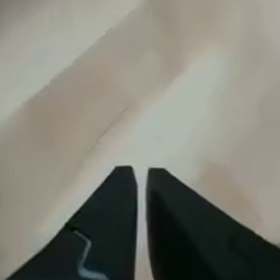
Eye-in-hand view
(1) Is the distance from the camera to the surface at (248, 37) smaller than the distance from the camera to the surface at (80, 138)? Write 1 for yes and 0 for no.
Solution: 0
(2) In three-dimensional space, how far apart are the surface at (216, 162) and the surface at (97, 98), in cm? Roughly is fine.
Solution: 7
(3) Tell me the distance from the camera to the surface at (30, 169). Report lengths in cm. Roughly is fine.
Solution: 20
(4) distance from the surface at (54, 31) to the surface at (56, 155), in cm? Roughly is fine.
Solution: 6
(5) camera to the surface at (97, 98) distance pls
Report lengths in cm. Roughly is fine.
Solution: 23
(6) Check: the surface at (216, 162) nearer than 57 cm to camera? Write 1 for yes and 0 for no.
Solution: 1
